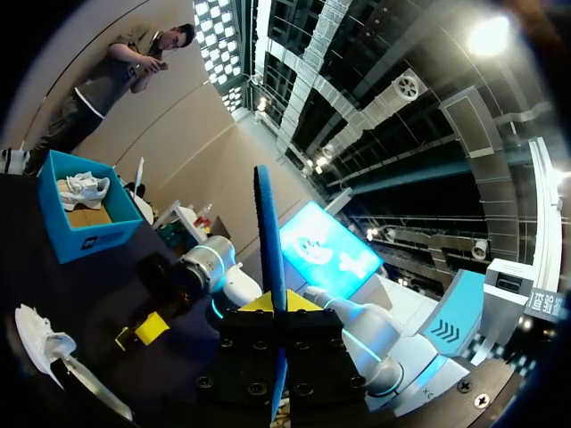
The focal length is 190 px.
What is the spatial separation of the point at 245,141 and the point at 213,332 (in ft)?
7.668

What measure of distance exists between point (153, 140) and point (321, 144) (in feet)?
17.733

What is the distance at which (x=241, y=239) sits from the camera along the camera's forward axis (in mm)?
2205

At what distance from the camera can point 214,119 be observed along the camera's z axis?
219.2 centimetres

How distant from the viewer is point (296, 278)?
211.3 centimetres

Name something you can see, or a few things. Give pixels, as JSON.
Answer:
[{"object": "insole", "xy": [268, 232]}]

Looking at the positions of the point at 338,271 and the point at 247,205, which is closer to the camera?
the point at 338,271

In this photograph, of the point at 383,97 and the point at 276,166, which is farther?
the point at 383,97

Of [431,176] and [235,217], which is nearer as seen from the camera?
[235,217]

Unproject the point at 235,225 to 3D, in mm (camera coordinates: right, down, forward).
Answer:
(-586, 81, 2232)

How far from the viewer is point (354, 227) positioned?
833.9cm

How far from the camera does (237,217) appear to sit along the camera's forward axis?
7.377ft

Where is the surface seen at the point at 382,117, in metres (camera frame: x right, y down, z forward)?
(2.153, -2.210, 3.277)

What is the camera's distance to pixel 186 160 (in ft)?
7.671

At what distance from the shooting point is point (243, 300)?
38.7 cm

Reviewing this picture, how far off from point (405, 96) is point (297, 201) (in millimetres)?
2954

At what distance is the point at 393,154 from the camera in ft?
14.317

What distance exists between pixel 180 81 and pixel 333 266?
8.609ft
